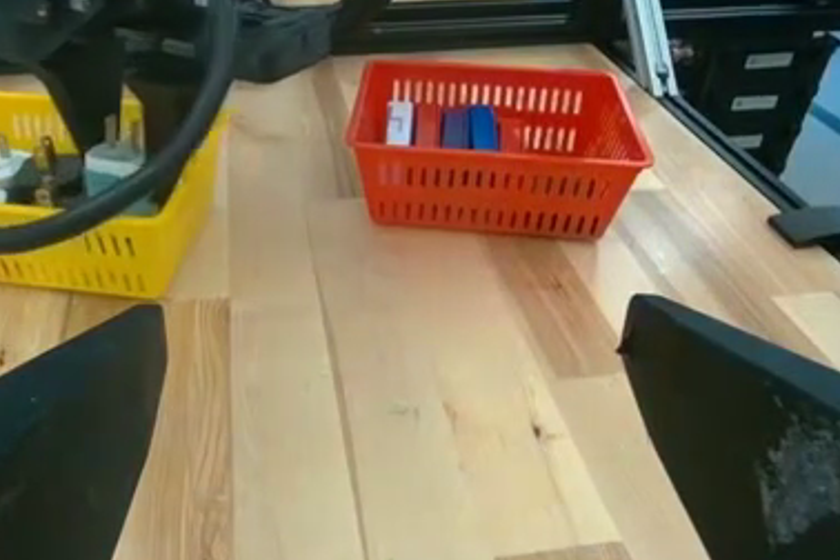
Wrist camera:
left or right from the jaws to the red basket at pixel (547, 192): Right.
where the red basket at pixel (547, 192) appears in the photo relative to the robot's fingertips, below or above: Above.
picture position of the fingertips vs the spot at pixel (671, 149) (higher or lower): Lower.
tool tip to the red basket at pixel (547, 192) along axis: 25 cm.
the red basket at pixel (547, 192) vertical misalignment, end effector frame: Down by 7 cm.
